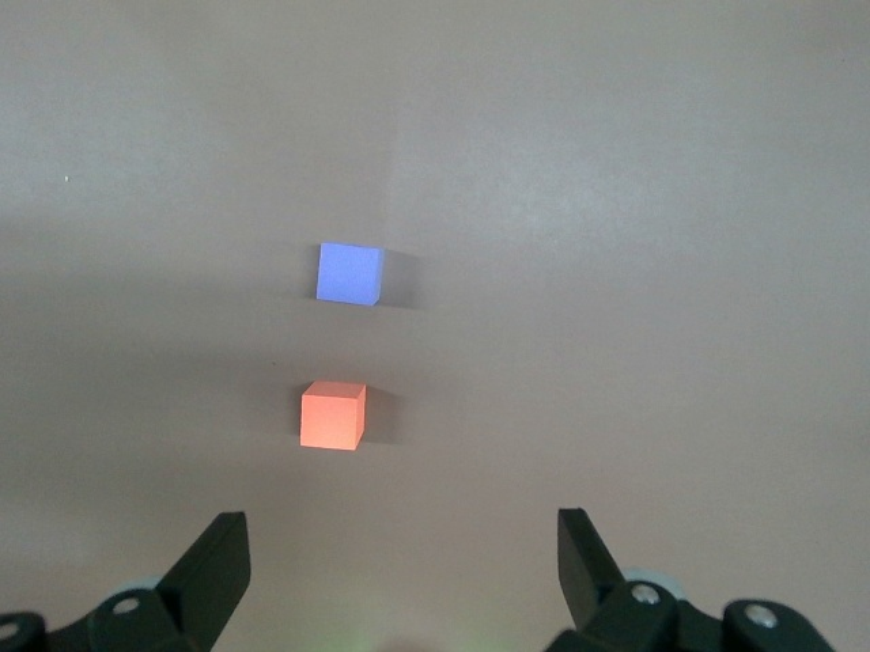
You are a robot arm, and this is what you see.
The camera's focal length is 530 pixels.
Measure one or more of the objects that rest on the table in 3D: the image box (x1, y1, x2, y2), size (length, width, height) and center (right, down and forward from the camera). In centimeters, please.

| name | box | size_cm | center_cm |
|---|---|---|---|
| orange cube | [300, 380, 366, 450] | [6.9, 6.5, 5.8] | [-11.2, 9.8, 60.5] |

